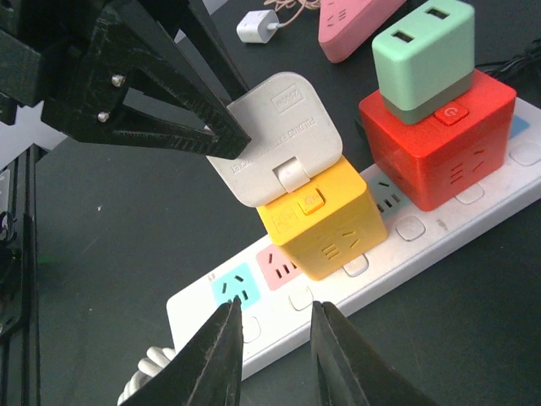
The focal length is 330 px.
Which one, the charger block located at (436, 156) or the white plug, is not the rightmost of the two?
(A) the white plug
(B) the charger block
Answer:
A
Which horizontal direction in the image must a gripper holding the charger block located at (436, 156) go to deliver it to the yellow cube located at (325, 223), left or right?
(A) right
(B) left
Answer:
B
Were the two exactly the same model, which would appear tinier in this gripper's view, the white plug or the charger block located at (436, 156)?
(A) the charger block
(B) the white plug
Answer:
B
